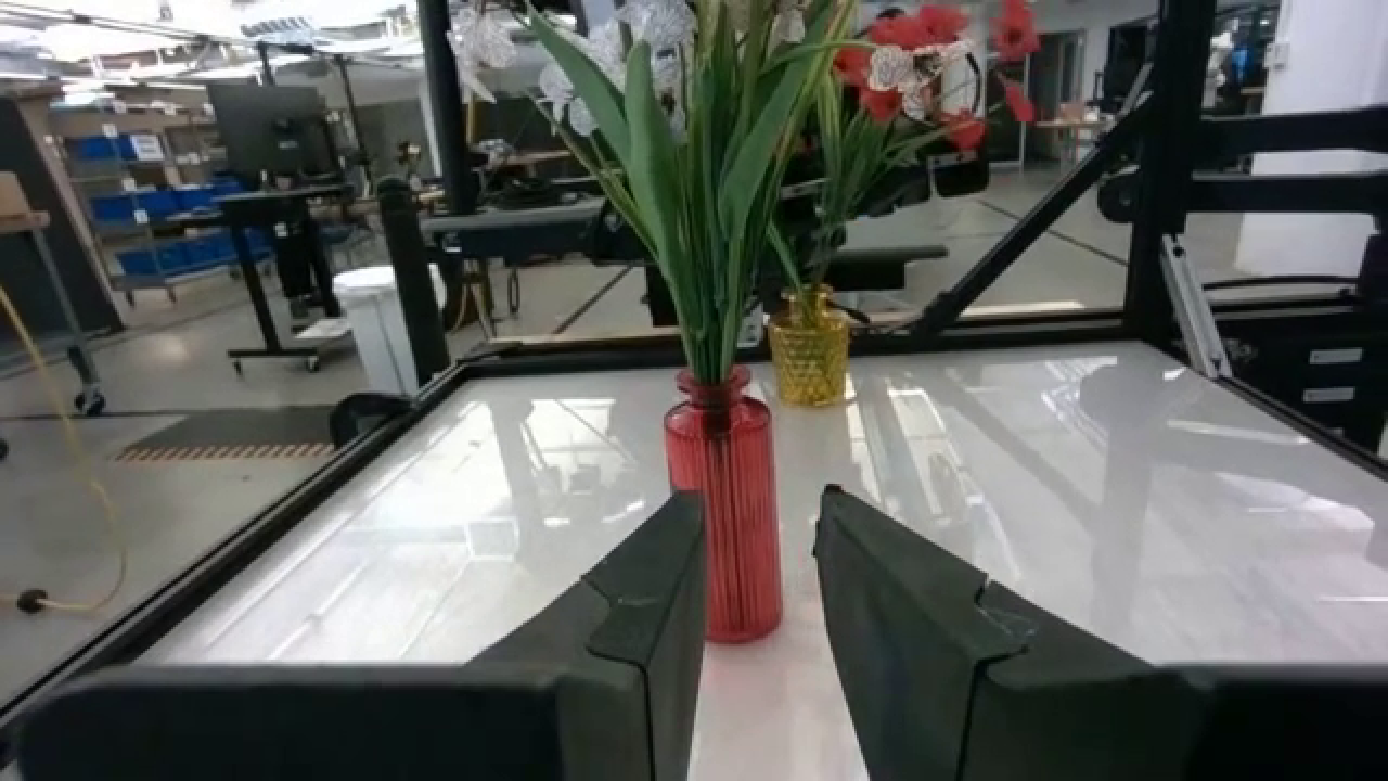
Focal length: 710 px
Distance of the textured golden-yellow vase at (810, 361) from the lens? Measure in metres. About 0.607 metres.
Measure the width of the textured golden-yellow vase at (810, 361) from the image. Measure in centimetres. About 6.8 centimetres.
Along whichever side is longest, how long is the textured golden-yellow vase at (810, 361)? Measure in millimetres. About 104 millimetres.
